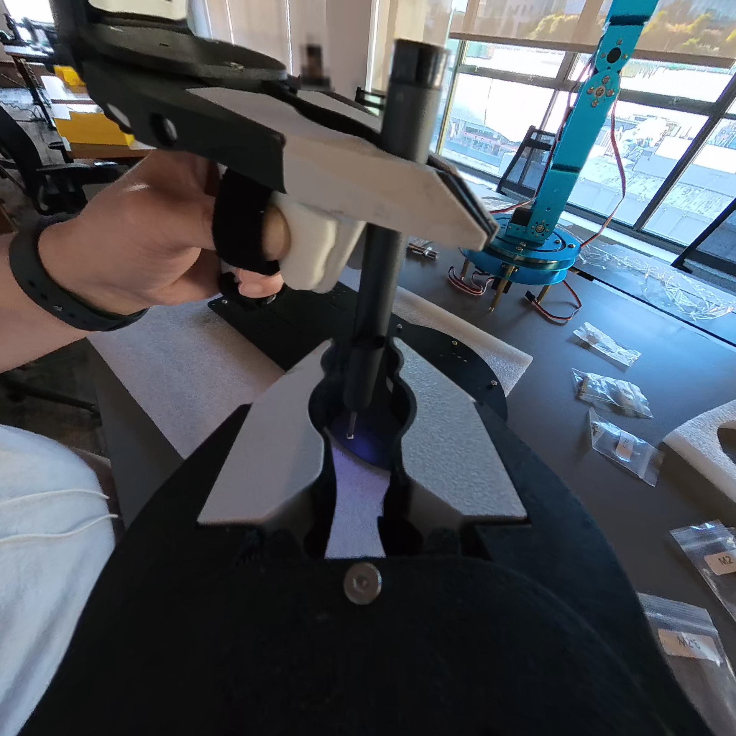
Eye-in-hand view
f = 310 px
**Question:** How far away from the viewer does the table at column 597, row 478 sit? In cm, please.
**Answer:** 23

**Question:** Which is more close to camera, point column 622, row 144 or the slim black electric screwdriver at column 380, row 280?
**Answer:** slim black electric screwdriver at column 380, row 280

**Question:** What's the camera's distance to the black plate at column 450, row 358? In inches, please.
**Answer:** 11

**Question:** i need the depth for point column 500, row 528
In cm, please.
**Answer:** 6

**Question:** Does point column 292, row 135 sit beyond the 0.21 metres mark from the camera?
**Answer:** no

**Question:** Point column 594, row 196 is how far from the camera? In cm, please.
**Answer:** 293

